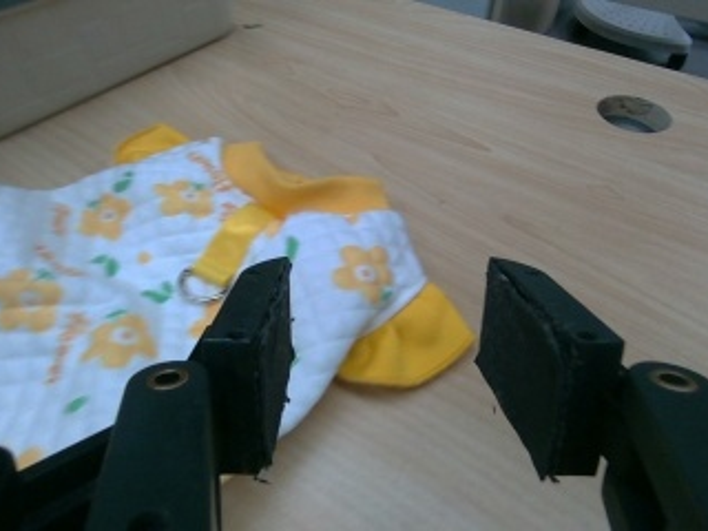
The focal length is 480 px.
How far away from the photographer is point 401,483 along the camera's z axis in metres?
0.175

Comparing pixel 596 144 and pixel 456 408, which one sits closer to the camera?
pixel 456 408

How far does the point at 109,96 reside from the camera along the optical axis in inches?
14.07

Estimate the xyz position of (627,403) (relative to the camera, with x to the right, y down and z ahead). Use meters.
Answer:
(0.037, 0.019, 0.066)

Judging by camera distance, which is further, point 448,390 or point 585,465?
point 448,390

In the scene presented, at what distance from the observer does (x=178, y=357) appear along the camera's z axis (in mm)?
193

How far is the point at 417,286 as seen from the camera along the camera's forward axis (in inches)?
8.60

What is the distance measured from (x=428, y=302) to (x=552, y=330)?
141mm

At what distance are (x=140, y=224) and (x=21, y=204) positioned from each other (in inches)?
2.29

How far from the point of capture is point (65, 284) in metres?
0.209

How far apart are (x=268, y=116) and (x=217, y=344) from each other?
0.296m

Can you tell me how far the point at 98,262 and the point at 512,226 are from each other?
0.214 meters

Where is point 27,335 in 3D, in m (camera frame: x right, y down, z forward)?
(-0.131, 0.028, 0.190)

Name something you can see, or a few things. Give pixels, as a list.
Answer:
- metal ring (195,286)

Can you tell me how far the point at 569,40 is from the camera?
5.424 feet

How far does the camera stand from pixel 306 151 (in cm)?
31.1

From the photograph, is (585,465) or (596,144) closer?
(585,465)

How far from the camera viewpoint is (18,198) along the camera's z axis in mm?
234
